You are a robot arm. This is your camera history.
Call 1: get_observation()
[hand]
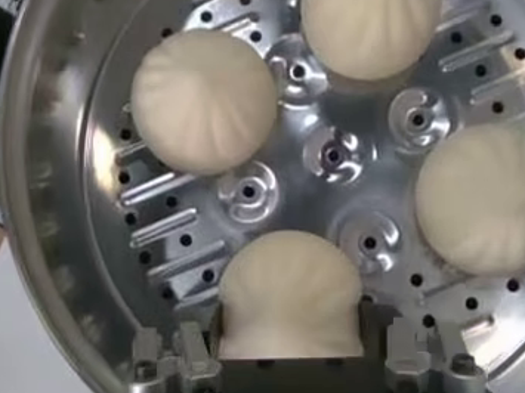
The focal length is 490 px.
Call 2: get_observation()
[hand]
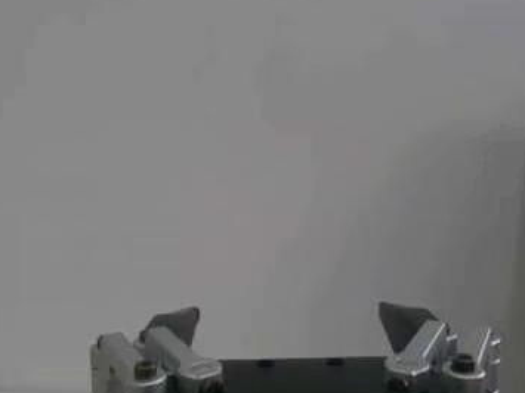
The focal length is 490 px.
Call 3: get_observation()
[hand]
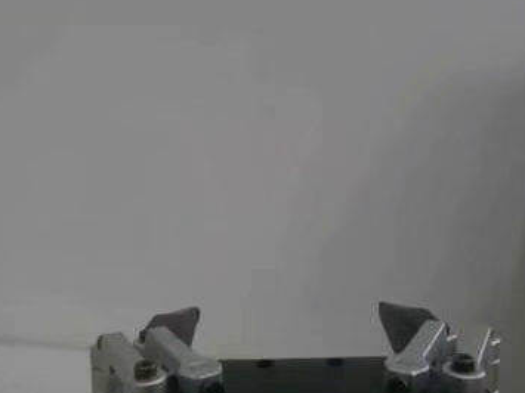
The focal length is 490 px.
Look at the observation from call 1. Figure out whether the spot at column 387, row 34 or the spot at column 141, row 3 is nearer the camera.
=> The spot at column 387, row 34.
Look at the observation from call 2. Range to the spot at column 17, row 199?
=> 536 mm.
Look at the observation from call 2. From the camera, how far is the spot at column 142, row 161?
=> 556 mm.
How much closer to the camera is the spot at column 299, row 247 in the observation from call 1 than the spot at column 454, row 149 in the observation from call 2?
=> 378 mm.
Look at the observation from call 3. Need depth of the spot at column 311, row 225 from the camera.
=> 559 mm.
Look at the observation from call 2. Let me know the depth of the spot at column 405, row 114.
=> 609 mm.
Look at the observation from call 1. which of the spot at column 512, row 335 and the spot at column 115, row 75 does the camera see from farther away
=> The spot at column 115, row 75.
